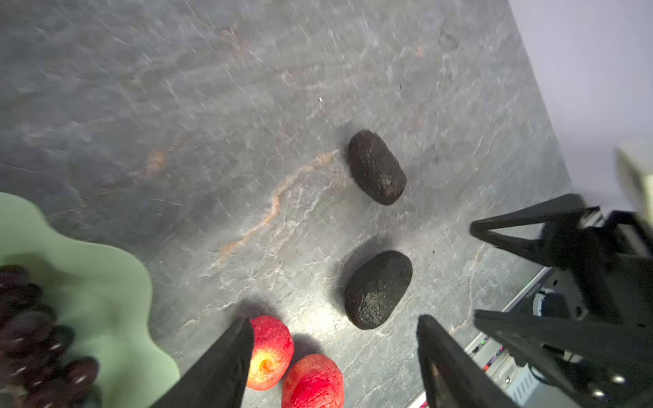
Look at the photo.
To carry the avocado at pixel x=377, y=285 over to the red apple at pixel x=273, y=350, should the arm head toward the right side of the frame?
no
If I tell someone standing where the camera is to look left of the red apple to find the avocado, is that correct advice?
no
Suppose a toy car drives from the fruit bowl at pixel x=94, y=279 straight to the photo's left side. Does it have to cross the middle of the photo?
no
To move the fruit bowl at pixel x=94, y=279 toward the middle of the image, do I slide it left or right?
right
